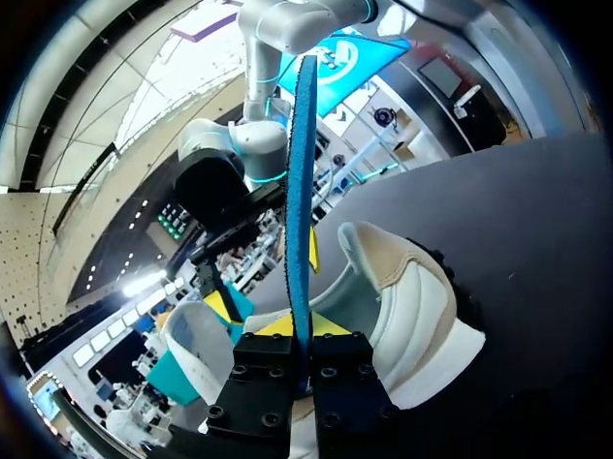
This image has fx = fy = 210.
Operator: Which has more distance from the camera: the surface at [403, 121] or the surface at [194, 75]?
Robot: surface at [194, 75]
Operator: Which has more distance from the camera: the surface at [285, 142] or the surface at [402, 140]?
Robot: surface at [402, 140]
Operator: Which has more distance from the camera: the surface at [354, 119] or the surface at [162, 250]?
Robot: surface at [162, 250]
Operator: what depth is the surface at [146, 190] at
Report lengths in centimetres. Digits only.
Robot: 478
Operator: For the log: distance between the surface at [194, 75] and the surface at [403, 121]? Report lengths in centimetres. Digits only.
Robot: 506
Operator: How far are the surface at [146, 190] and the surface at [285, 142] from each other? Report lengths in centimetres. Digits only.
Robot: 663
